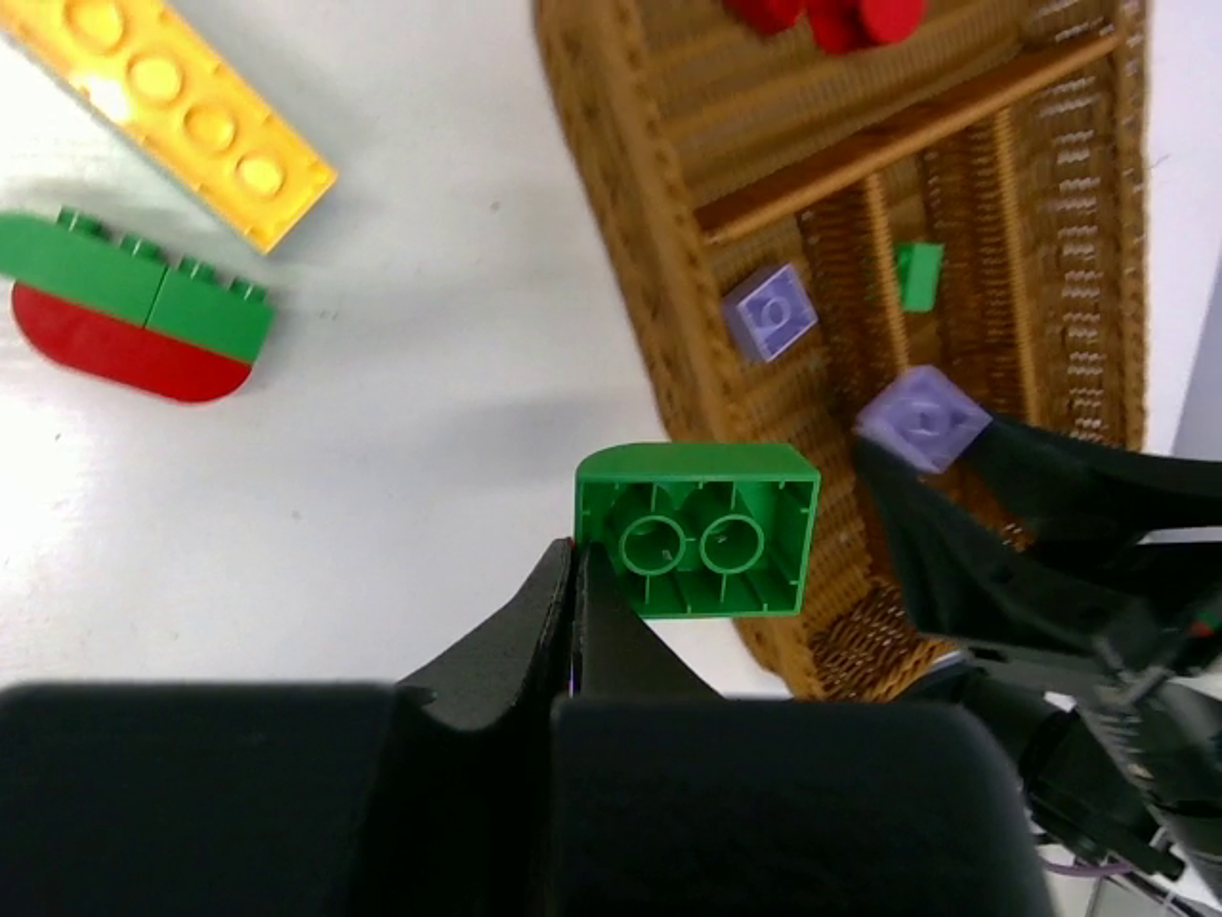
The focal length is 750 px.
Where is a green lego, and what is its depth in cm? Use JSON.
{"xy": [697, 532], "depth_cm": 14.8}
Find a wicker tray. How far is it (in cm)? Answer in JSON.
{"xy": [631, 230], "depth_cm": 29.1}
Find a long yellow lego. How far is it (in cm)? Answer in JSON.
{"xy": [172, 115], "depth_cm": 19.7}
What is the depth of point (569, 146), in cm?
29.8
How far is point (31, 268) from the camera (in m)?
0.20
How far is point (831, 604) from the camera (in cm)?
44.0
